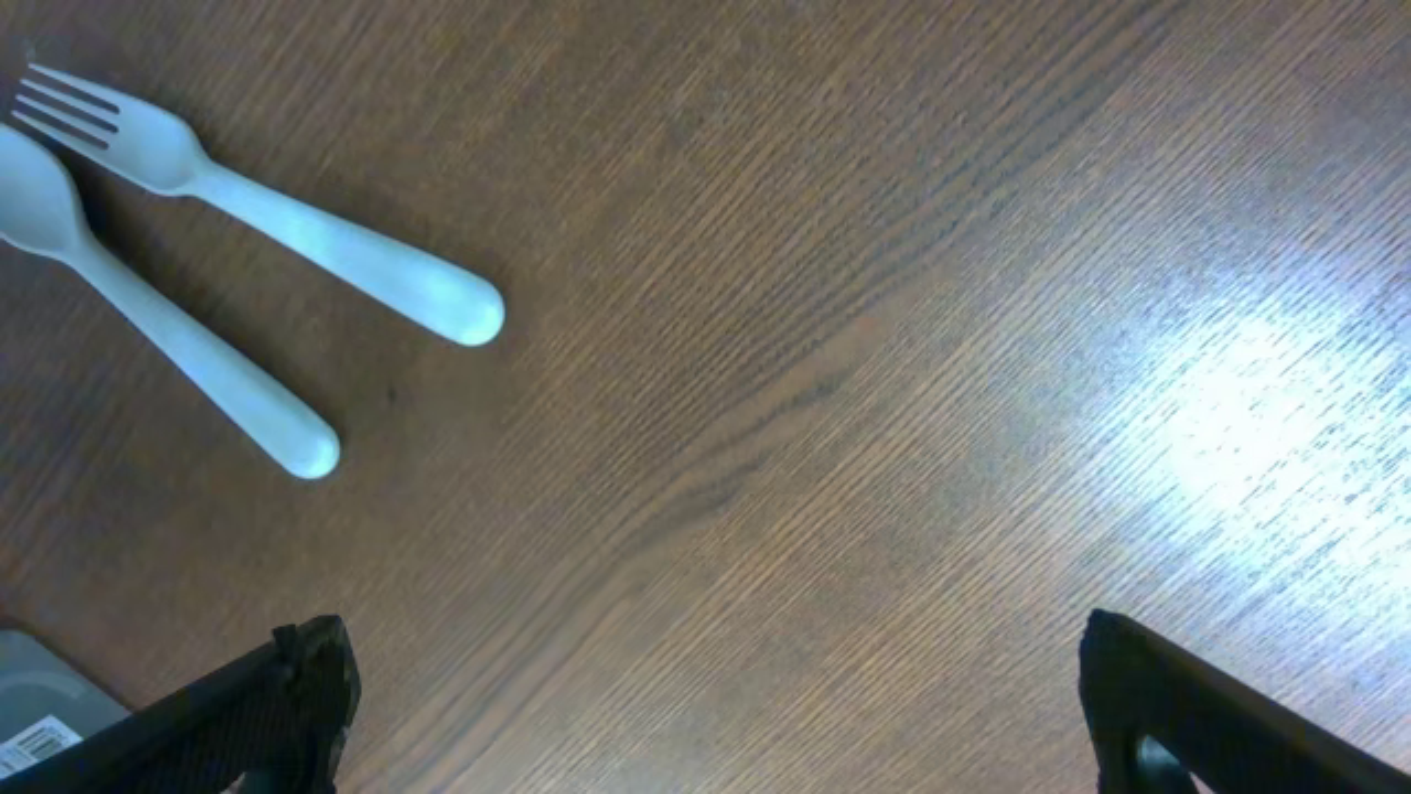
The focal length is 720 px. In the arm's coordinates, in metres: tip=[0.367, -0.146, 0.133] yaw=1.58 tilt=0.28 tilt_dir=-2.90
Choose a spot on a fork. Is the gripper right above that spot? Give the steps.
Fork: at (148, 151)
Going straight down, the gripper lands at: (730, 435)
Gap right in the picture ≈ -0.184 m
Gap up in the picture ≈ 0.091 m
Picture right, in the arm's axes = (cos(yaw), sin(yaw)) = (cos(1.58), sin(1.58)) = (-0.009, 1.000)
Picture up, in the arm's axes = (-sin(yaw), cos(yaw)) = (-1.000, -0.009)
Move = gap right * picture right + gap up * picture up = -0.184 * (-0.009, 1.000) + 0.091 * (-1.000, -0.009) = (-0.089, -0.185) m
Goal = tip + move = (0.367, -0.146) + (-0.089, -0.185) = (0.278, -0.331) m
Distance to move = sqrt((-0.089)^2 + (-0.185)^2) = 0.205 m
Lined up (within 0.02 m)? 0.205 >= 0.02, so no
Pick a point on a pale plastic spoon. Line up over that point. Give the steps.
Pale plastic spoon: at (40, 212)
Going straight down, the gripper lands at: (730, 435)
Gap right in the picture ≈ -0.222 m
Gap up in the picture ≈ 0.071 m
Picture right, in the arm's axes = (cos(yaw), sin(yaw)) = (cos(1.58), sin(1.58)) = (-0.009, 1.000)
Picture up, in the arm's axes = (-sin(yaw), cos(yaw)) = (-1.000, -0.009)
Move = gap right * picture right + gap up * picture up = -0.222 * (-0.009, 1.000) + 0.071 * (-1.000, -0.009) = (-0.069, -0.223) m
Goal = tip + move = (0.367, -0.146) + (-0.069, -0.223) = (0.298, -0.369) m
Distance to move = sqrt((-0.069)^2 + (-0.223)^2) = 0.233 m
Lined up before the move (within 0.02 m)? 0.233 >= 0.02, so no
